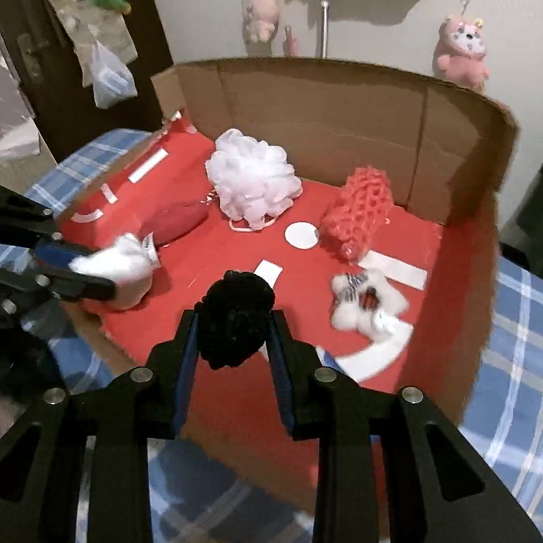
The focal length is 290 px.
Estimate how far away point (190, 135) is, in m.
0.363
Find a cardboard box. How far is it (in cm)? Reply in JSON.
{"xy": [442, 142], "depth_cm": 18.3}
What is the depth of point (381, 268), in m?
0.225
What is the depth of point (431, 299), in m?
0.191
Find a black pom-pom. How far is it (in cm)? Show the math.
Position in the image: (234, 310)
Opposite edges: (208, 290), (259, 347)
Size in the image = sqrt((259 - 208)**2 + (347 - 290)**2) = 76 px
Physical size ~ 3.1 cm
Depth = focal length * physical size / size in the image = 290 * 3.1 / 76 = 11.8 cm
